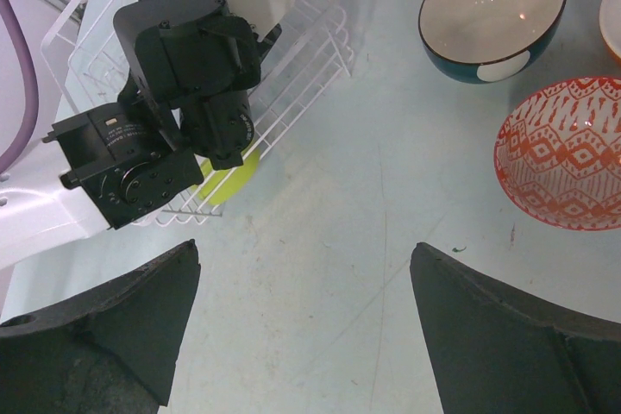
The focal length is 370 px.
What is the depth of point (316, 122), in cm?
43.9
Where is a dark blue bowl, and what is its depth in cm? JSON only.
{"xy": [478, 68], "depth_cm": 31.0}
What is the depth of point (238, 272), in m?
0.444
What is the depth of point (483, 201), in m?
0.339
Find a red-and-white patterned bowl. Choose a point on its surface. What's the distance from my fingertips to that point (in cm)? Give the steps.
Where the fingertips would meet: at (303, 249), depth: about 14.9 cm
Red-and-white patterned bowl: at (582, 147), depth: about 29.9 cm
Ahead = object depth - fingertip depth = 29.9 - 14.9 = 15.0 cm
Right of the fingertips: about 22.5 cm
Down from the fingertips: about -6.6 cm
Distance = sqrt(ahead^2 + right^2 + down^2) = sqrt(15.0^2 + 22.5^2 + (-6.6)^2) = 27.8 cm
